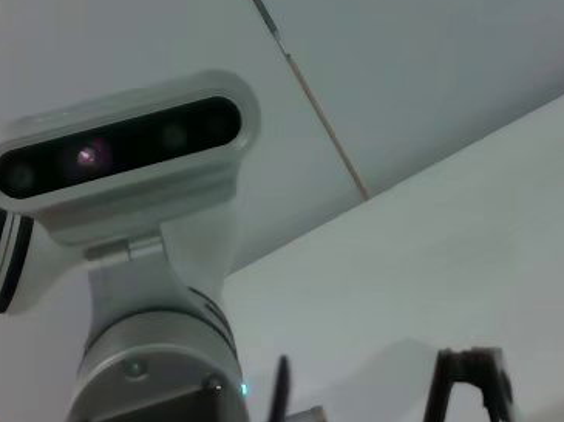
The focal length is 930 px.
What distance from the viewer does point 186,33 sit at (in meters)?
0.725

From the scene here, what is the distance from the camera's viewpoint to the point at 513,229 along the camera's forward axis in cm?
64.7

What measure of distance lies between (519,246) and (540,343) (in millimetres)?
102

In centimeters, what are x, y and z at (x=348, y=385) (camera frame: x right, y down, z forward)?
(4.2, 11.0, 59.6)

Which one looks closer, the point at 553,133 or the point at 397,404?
the point at 397,404

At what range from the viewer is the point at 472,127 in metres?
0.797

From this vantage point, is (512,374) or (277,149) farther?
(277,149)

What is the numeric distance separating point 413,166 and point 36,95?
31.7 centimetres

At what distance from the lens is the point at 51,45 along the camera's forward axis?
2.343 feet

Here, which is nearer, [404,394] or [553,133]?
[404,394]

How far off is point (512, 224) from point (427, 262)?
0.212 feet

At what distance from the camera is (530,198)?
0.669 m

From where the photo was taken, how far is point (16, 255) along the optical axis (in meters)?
0.403

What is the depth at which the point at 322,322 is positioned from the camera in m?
0.668

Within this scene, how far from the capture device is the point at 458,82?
0.778 m

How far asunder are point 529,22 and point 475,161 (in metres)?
0.125

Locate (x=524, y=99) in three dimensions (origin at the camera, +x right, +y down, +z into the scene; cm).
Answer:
(20.7, -9.5, 79.3)

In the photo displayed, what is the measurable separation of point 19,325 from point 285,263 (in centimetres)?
23.7

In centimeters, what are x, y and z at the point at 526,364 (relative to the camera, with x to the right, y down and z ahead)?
(13.8, 8.6, 53.3)

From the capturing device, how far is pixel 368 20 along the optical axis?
0.743m

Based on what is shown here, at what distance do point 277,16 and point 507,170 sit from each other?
0.707 feet
